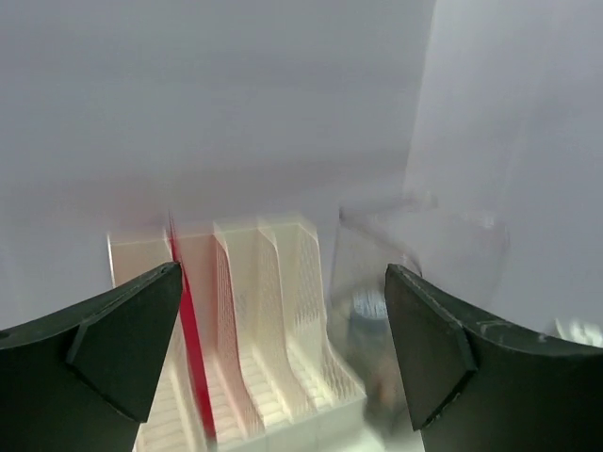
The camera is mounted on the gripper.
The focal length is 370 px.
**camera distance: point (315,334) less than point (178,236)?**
No

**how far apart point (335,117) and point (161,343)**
0.680 m

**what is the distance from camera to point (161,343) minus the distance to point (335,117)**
-0.613 m

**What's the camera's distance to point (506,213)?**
0.761 m

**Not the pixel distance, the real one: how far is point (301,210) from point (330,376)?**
0.324 m

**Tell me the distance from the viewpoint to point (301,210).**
0.767 m

